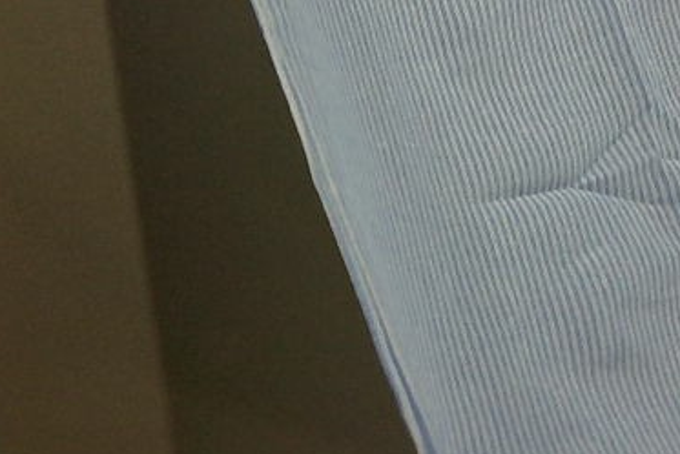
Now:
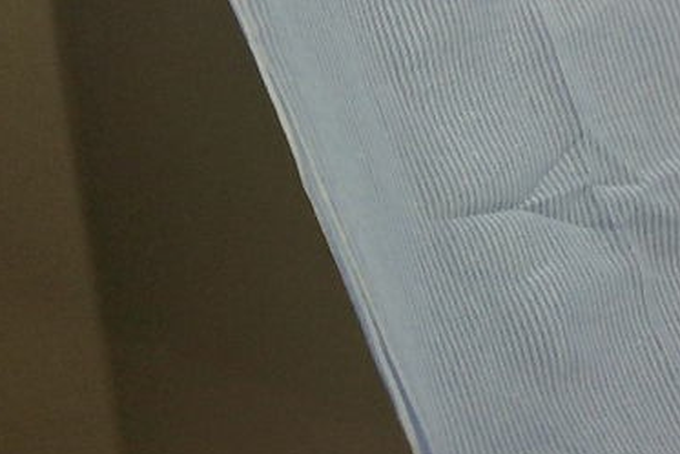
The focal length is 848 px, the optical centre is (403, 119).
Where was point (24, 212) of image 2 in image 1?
[85, 201]
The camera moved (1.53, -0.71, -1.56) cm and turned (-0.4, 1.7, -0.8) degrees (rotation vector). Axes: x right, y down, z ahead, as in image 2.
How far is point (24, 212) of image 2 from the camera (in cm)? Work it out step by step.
Match in image 1: (85, 201)
Lens distortion: small
Corrected for the turn = (85, 201) rotated by (0.4, -1.7, 0.8) degrees = (55, 191)
Shift in x = 55 - 24 = 31 px
Pixels from centre = 55 - 403 = -348 px
Depth = (focal length * move right - pixels from centre * move ahead) / shift = (848 * 1.53 - (-348) * (-1.56)) / 31 = (1297.44 - 542.88) / 31 = 754.56 / 31 = 24.3 cm
